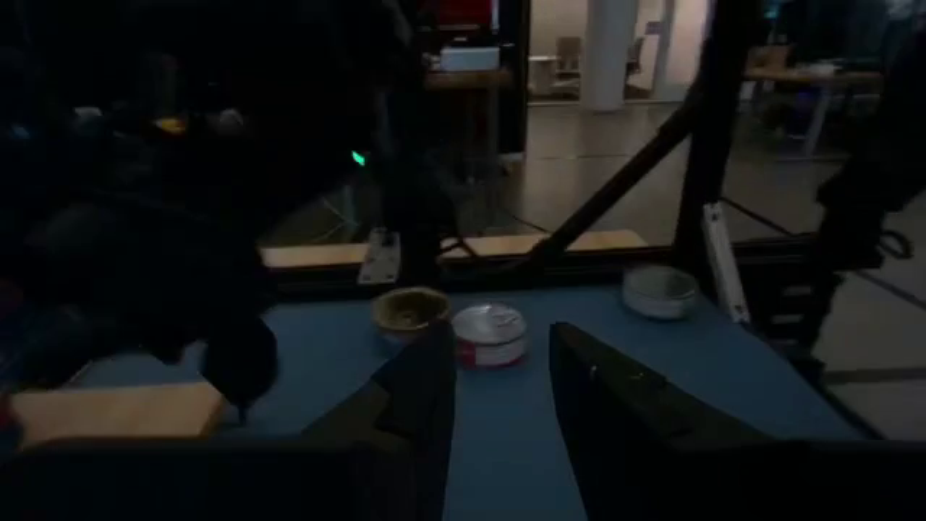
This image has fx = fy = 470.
How far away along the pointing direction is the silver-lidded tin at (489, 324) from the gripper fingertips?
(a) 271.3 cm (b) 34.1 cm (c) 68.1 cm (d) 135.9 cm
(b)
